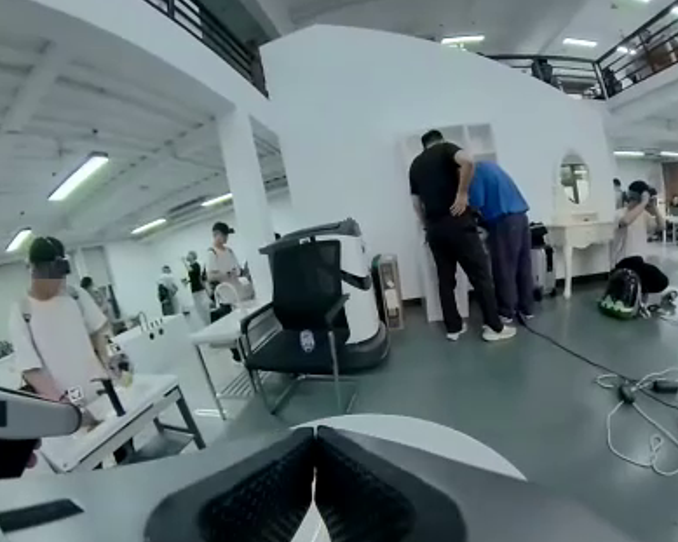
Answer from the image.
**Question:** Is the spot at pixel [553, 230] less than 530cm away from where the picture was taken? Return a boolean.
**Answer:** True

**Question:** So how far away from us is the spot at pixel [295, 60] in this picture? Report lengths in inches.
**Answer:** 107.6in

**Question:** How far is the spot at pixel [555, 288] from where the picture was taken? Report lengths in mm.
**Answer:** 2378mm

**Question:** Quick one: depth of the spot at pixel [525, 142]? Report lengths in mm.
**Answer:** 2416mm

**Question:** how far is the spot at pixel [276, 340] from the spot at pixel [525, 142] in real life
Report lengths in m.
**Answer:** 3.138m

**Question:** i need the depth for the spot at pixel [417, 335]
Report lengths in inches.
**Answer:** 86.9in

